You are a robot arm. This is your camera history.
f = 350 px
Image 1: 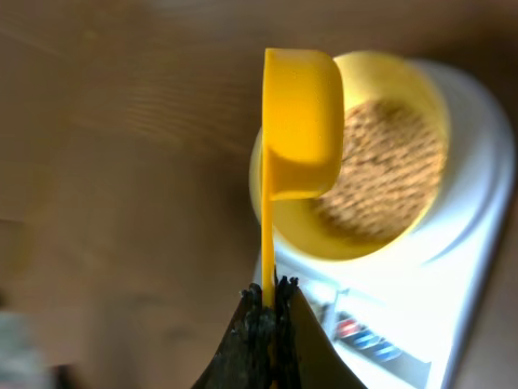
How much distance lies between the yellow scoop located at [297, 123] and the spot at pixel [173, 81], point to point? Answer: 42.3 cm
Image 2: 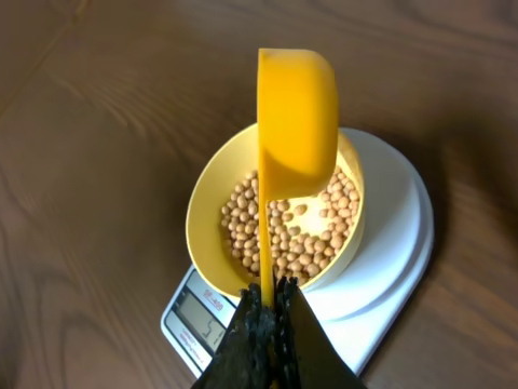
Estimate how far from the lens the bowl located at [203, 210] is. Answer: It's about 24.2 cm away.
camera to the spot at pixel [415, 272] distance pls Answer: The spot at pixel [415, 272] sits about 20.9 cm away.
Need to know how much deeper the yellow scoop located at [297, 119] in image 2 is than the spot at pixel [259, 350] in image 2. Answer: It's 5.5 cm farther away.
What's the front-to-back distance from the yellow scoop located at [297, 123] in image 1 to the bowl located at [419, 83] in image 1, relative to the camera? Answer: Around 5.5 cm deeper.
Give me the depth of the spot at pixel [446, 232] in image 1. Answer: About 19.2 cm from the camera.
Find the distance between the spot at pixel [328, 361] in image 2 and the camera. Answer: Looks like 6.1 cm.
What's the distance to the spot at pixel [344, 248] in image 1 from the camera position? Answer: Estimated at 20.2 cm.
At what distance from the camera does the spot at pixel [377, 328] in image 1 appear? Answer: 22.0 cm or so.
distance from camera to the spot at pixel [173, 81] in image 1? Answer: I'd estimate 49.7 cm.
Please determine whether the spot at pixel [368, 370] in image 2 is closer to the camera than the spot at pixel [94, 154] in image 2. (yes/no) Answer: Yes.
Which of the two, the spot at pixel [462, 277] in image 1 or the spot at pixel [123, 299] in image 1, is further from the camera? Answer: The spot at pixel [123, 299] in image 1 is farther.
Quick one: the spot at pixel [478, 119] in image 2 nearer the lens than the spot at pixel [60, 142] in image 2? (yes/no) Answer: Yes.
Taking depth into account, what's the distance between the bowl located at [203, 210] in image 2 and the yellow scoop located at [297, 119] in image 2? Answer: ~13.3 cm
